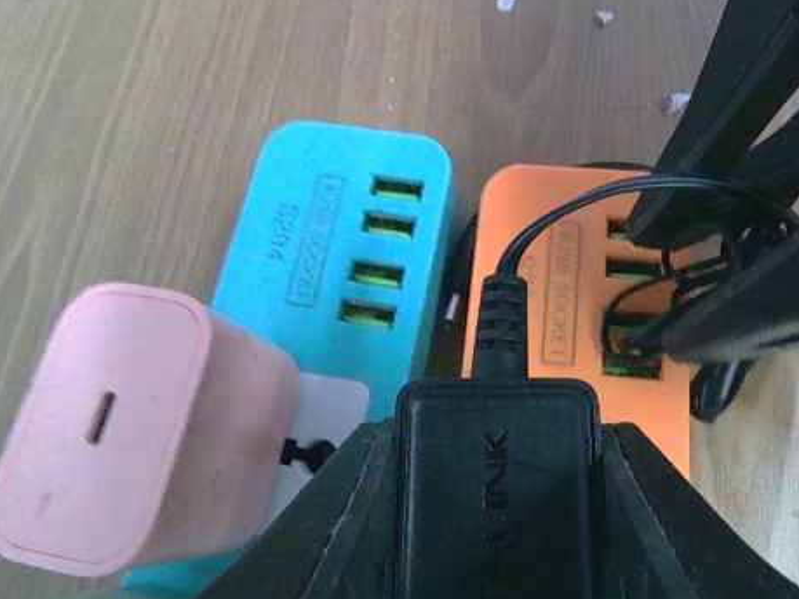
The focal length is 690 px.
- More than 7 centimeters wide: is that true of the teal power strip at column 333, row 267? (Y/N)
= N
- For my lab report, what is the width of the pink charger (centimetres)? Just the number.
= 4.8
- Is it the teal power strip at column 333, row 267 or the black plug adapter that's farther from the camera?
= teal power strip
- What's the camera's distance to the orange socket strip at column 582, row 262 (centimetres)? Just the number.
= 15.4
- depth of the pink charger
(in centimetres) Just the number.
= 10.2
